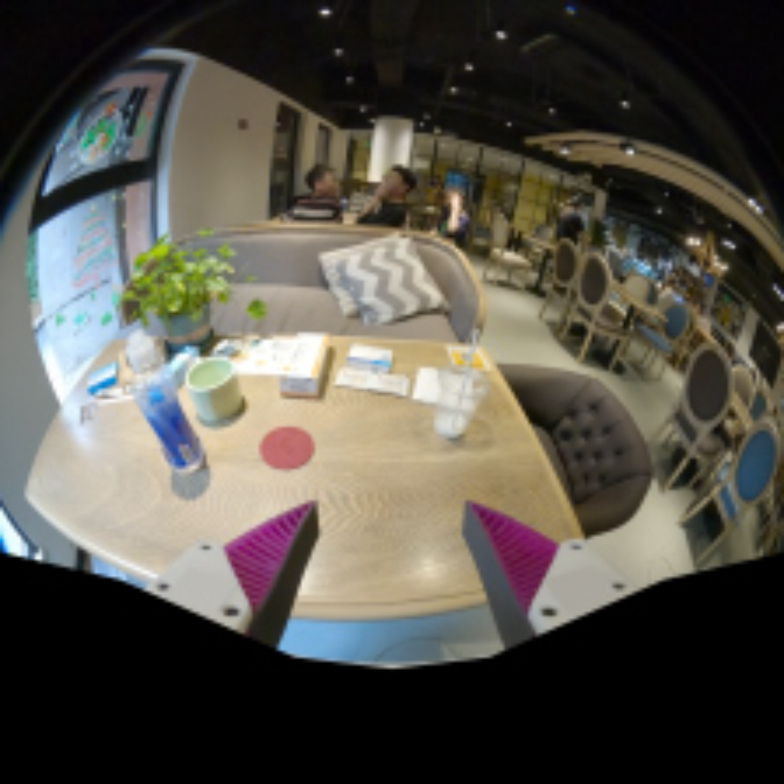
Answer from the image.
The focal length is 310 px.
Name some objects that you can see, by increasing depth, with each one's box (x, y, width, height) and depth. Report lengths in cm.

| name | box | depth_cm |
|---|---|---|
| blue plastic bottle | [130, 336, 76, 136] | 29.7 |
| light green cup | [186, 357, 59, 67] | 44.7 |
| red round coaster | [259, 427, 56, 42] | 47.6 |
| clear drinking glass | [434, 368, 56, 70] | 49.1 |
| green potted plant | [122, 234, 144, 112] | 51.6 |
| book | [336, 368, 74, 28] | 63.7 |
| book | [346, 343, 46, 31] | 66.6 |
| dark tufted armchair | [497, 364, 154, 172] | 82.9 |
| gray chevron pillow | [340, 238, 108, 88] | 130.9 |
| gray sofa | [182, 224, 304, 119] | 142.9 |

